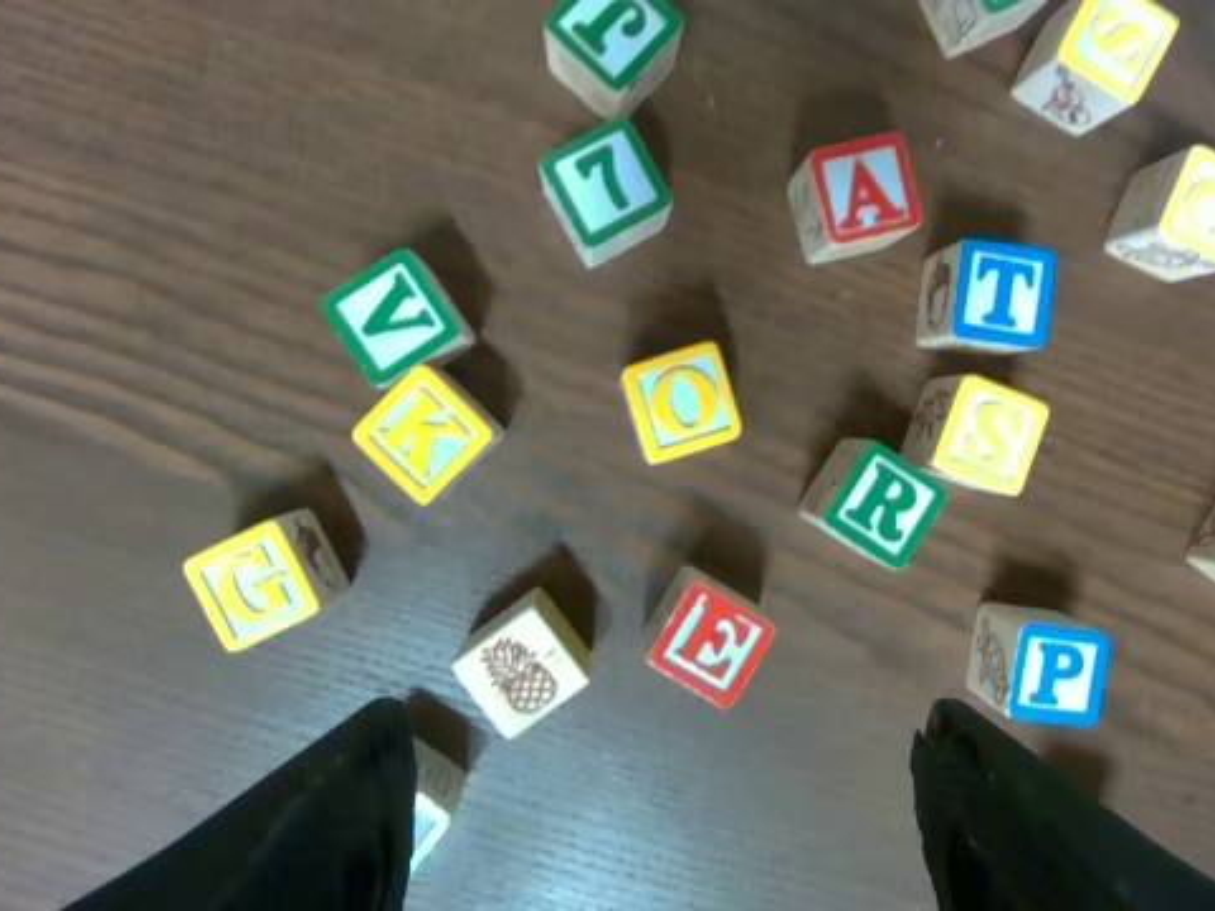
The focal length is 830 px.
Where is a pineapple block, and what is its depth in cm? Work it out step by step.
Location: (520, 666)
Edge pixels: (492, 621), (555, 707)
Span in pixels = √((555 - 492)² + (707 - 621)²) = 107 px
Real span ≈ 3.1 cm
Distance = focal length · real span / span in pixels = 830 · 3.1 / 107 = 24.0 cm
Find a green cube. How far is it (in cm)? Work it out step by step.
Location: (391, 312)
Edge pixels: (350, 353), (443, 291)
Span in pixels = √((443 - 350)² + (353 - 291)²) = 112 px
Real span ≈ 3.2 cm
Distance = focal length · real span / span in pixels = 830 · 3.2 / 112 = 23.7 cm
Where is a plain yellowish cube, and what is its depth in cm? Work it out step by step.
Location: (267, 578)
Edge pixels: (243, 531), (290, 624)
Span in pixels = √((290 - 243)² + (624 - 531)²) = 104 px
Real span ≈ 3.0 cm
Distance = focal length · real span / span in pixels = 830 · 3.0 / 104 = 23.9 cm
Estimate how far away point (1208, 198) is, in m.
0.251
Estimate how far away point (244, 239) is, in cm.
25.9
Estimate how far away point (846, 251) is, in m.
0.261
